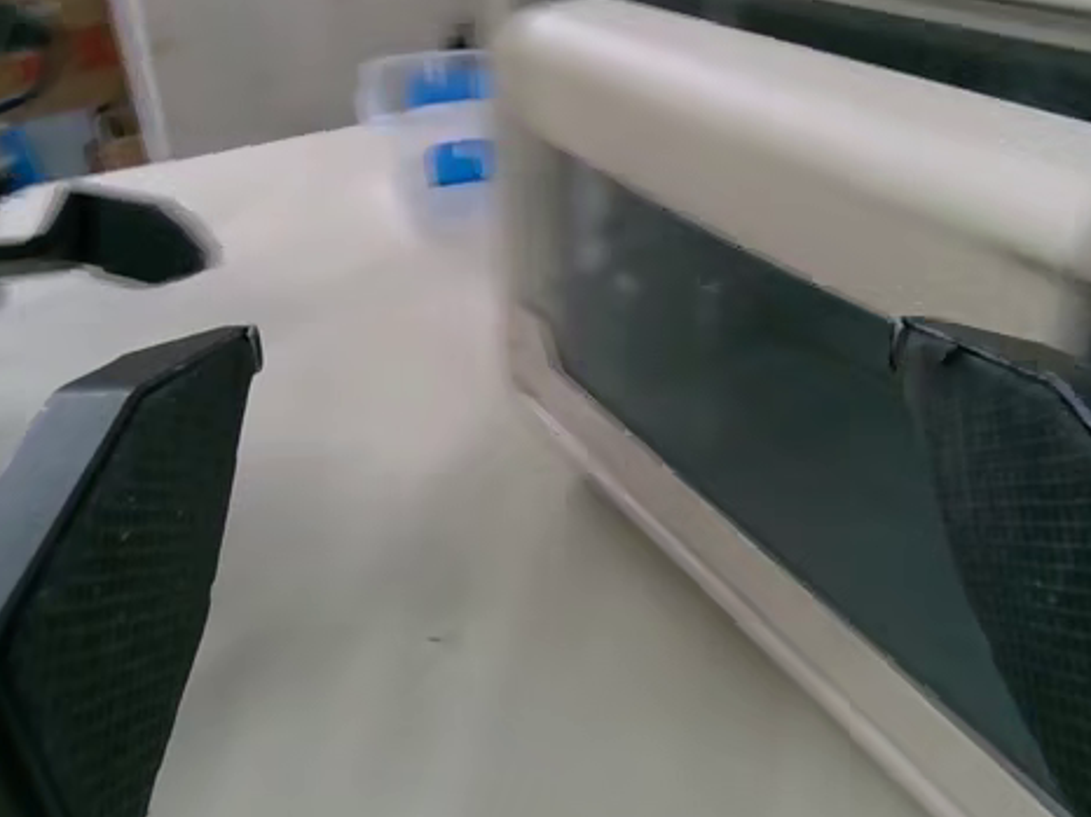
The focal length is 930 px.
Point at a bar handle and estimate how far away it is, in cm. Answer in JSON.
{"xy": [855, 158], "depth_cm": 14.3}
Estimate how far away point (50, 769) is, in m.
0.061
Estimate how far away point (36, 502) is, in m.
0.065
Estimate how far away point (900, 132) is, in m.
0.140
